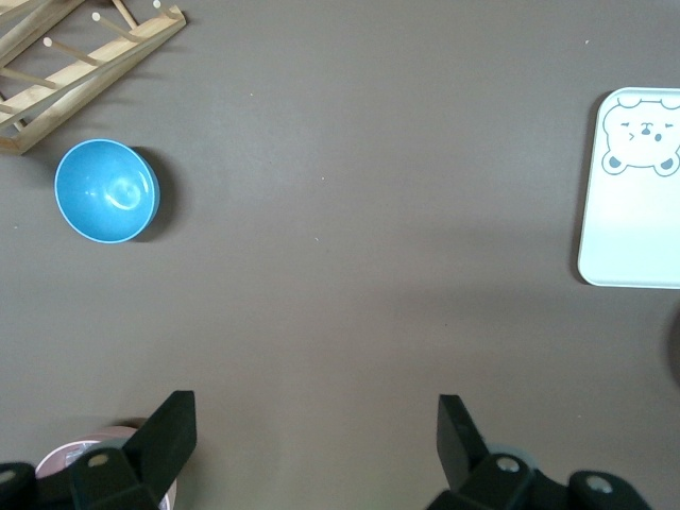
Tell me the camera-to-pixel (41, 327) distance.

62cm

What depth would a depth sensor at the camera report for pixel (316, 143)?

57cm

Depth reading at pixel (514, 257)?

59cm

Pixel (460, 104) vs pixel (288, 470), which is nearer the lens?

pixel (460, 104)

